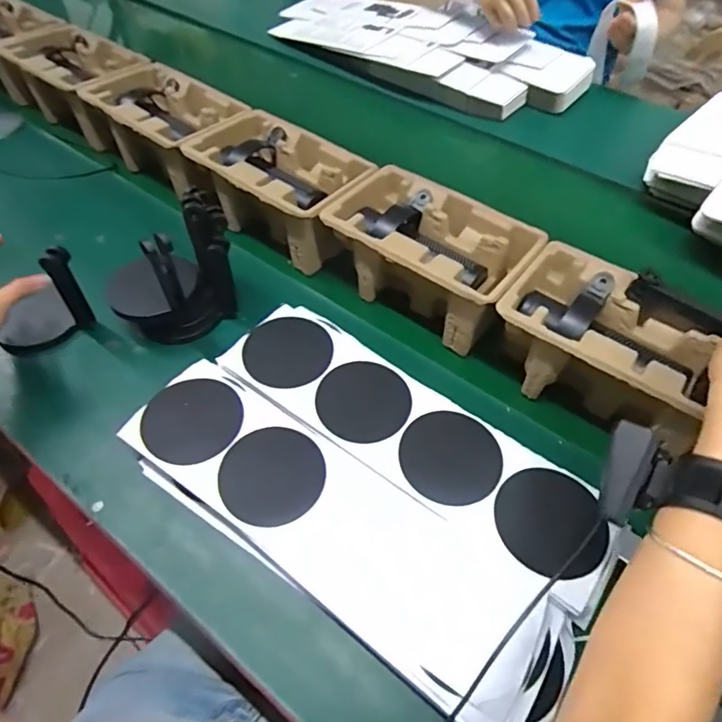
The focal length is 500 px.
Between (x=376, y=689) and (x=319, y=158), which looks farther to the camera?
(x=319, y=158)

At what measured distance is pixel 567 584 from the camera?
0.41m

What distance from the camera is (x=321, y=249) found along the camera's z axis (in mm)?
664

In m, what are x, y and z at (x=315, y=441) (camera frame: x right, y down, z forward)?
(-0.043, 0.076, 0.481)

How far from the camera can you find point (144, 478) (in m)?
0.49

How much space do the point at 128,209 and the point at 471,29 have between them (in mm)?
760

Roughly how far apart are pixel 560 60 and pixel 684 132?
314 millimetres

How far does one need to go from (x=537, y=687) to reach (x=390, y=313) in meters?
0.41

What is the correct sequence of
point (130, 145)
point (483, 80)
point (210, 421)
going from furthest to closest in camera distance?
point (483, 80) → point (130, 145) → point (210, 421)

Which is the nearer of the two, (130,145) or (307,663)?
(307,663)

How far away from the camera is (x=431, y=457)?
0.47 metres

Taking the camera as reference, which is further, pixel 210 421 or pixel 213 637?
pixel 210 421

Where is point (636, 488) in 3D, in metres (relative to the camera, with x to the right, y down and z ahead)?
(0.186, 0.087, 0.341)

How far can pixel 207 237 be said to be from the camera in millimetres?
536

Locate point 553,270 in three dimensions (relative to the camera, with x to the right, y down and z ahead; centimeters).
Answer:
(21.9, -10.3, 57.4)

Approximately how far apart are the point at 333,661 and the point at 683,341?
0.44 metres

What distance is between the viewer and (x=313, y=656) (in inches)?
15.75

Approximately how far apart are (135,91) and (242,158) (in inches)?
10.01

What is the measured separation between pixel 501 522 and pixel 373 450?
0.13m

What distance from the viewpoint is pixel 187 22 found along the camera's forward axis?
1.33m

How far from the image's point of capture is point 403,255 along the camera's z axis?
541mm

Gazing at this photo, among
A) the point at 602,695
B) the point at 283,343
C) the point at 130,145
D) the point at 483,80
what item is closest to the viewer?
the point at 602,695

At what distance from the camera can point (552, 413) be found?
548 millimetres
